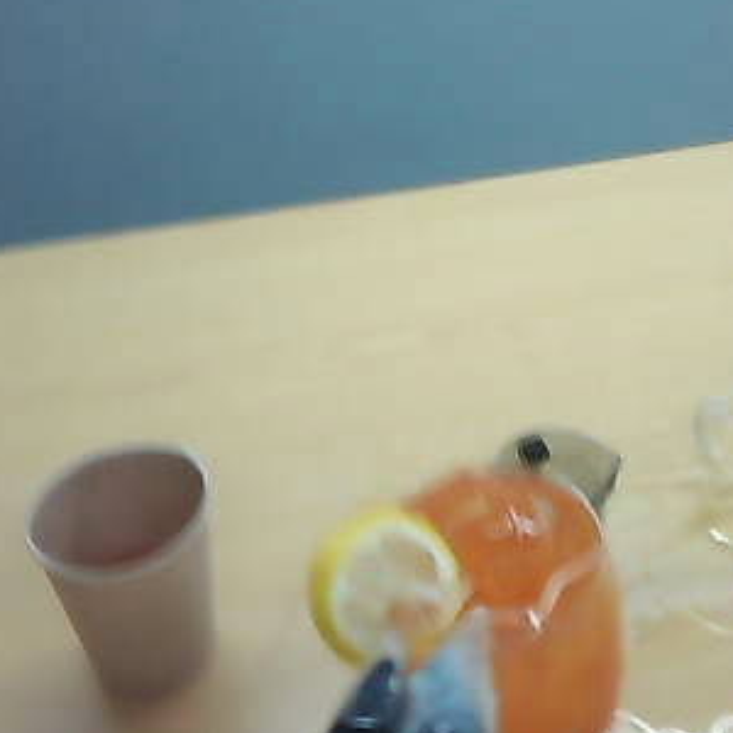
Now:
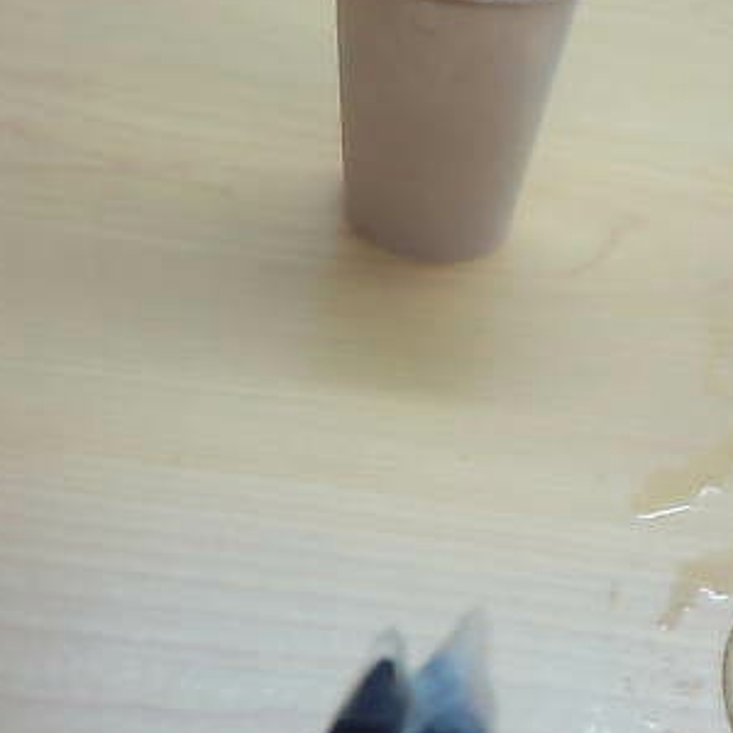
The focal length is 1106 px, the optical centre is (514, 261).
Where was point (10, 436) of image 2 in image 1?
out of view
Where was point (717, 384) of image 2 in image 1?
hidden
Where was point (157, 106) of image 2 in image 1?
out of view
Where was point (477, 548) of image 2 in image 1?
out of view
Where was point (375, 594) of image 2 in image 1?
out of view
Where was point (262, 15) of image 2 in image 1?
out of view
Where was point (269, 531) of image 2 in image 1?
out of view
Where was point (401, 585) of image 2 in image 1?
out of view
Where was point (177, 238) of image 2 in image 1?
out of view
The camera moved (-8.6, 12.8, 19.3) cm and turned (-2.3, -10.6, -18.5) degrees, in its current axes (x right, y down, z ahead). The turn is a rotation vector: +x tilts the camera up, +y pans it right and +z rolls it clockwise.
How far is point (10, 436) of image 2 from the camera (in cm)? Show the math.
Same point in image 1: out of view, so can't triangulate
Depth ≈ 26.1 cm
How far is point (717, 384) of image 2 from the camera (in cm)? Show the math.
Same point in image 1: hidden, so can't triangulate
Depth ≈ 31.3 cm
